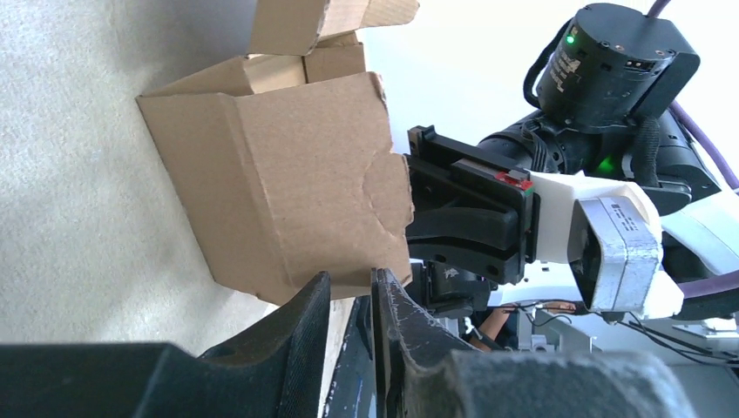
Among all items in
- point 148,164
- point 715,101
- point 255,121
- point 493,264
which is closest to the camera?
point 255,121

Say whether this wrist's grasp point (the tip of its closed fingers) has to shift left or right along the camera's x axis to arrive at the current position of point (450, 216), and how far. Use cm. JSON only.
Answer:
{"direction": "right", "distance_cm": 5.0}

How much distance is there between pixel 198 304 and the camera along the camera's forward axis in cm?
17.1

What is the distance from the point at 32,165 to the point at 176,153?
4.7 cm

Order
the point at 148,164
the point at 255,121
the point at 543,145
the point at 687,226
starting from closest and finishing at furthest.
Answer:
the point at 255,121
the point at 148,164
the point at 543,145
the point at 687,226

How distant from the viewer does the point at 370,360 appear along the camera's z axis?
1.474 ft

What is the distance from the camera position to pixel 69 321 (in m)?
0.113

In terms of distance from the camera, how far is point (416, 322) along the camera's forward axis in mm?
91

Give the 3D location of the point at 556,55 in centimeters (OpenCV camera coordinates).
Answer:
(10.9, -9.5, 22.3)

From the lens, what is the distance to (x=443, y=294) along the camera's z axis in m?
0.451

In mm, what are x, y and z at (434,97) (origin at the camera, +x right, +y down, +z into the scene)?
(105, -205, 665)

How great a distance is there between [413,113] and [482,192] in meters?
0.506

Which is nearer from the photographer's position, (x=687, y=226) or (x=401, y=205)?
(x=401, y=205)

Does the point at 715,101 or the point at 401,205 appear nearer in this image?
the point at 401,205

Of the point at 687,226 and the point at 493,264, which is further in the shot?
the point at 687,226

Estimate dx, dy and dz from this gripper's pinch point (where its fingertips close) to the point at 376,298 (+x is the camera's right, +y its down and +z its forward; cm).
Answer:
(0.8, 0.2, -3.3)

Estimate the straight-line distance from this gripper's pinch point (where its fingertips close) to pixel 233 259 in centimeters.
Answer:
5.7

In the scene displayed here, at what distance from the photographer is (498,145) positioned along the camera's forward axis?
0.245 meters

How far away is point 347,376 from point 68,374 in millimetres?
374

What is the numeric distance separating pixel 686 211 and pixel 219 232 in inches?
14.31

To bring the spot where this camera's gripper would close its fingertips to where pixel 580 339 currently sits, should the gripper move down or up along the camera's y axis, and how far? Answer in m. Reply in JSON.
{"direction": "down", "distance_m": 0.249}

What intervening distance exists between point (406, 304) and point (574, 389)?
0.075 m

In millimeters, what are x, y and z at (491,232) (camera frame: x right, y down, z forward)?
(62, 10, 198)

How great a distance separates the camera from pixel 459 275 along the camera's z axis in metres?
0.454

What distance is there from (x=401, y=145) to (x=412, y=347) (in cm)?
66.5

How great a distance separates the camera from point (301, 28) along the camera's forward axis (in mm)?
122

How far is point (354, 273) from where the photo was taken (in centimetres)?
15.2
